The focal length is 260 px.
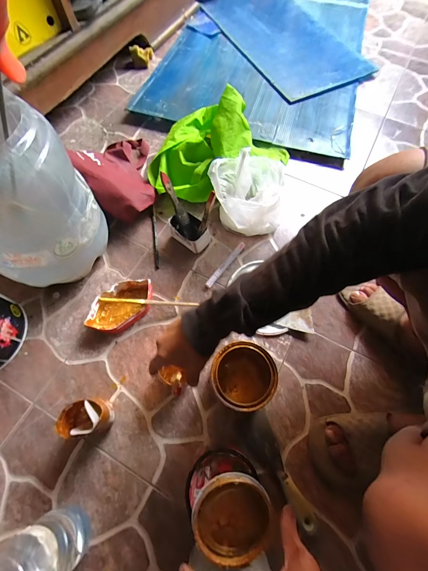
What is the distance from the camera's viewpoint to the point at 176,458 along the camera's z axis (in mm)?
481

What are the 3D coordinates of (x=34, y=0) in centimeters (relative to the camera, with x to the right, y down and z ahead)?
(-45.2, -71.7, 66.2)

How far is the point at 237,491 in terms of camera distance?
0.333m

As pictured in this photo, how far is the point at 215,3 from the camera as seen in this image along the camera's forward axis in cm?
123.4

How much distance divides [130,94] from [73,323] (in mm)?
839

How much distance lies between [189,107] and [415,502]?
1048 millimetres

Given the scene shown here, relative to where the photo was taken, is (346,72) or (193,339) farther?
(346,72)

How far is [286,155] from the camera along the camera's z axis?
80.4cm

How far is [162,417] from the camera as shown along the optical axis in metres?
0.508

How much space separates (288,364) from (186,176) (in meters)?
0.514

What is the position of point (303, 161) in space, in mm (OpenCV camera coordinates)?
(274, -376, 802)

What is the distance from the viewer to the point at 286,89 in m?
0.976

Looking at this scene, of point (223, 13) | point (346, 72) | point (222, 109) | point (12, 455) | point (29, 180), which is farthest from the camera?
point (223, 13)

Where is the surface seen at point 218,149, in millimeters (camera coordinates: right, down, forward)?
(12, -335, 650)

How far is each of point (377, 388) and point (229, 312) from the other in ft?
1.397

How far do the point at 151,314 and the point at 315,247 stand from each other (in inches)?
16.13

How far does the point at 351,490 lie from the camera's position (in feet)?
1.458

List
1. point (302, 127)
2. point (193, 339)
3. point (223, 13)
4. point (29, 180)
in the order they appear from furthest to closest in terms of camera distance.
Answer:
point (223, 13) → point (302, 127) → point (29, 180) → point (193, 339)

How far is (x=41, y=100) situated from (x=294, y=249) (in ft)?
2.838

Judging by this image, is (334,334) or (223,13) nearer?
(334,334)

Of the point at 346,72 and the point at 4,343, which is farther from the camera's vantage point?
the point at 346,72

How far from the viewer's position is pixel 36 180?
379 millimetres

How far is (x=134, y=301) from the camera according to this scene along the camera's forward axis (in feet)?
1.791
